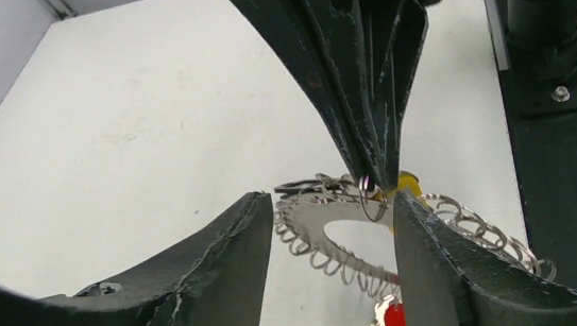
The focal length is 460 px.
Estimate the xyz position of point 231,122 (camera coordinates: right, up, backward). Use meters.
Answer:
(-0.061, 0.044, -0.509)

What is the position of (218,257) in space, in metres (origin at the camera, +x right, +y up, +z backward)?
(-0.013, -0.018, -0.092)

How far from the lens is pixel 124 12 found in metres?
0.752

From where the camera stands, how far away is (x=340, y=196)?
19.9cm

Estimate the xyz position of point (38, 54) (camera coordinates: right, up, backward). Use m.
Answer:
(-0.400, 0.176, -0.777)

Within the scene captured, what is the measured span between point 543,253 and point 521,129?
0.111m

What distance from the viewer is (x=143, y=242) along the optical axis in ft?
1.509

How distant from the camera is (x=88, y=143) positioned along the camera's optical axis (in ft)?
1.916

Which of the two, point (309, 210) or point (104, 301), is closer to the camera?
point (104, 301)

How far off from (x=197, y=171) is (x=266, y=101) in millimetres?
104

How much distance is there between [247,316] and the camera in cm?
11.8

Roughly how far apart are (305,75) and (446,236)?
89 millimetres

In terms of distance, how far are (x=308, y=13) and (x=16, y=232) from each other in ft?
1.667

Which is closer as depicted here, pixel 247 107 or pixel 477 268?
pixel 477 268

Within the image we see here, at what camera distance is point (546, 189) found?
334 mm

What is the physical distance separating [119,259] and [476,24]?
0.424 m

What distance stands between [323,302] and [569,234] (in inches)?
7.35

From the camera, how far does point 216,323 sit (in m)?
0.090

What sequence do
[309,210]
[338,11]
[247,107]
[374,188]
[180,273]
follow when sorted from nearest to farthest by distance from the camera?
[180,273], [338,11], [374,188], [309,210], [247,107]

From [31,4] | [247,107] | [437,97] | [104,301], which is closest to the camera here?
[104,301]

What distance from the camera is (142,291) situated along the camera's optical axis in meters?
0.073

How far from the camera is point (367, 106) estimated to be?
0.167m

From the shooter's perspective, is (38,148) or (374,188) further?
(38,148)
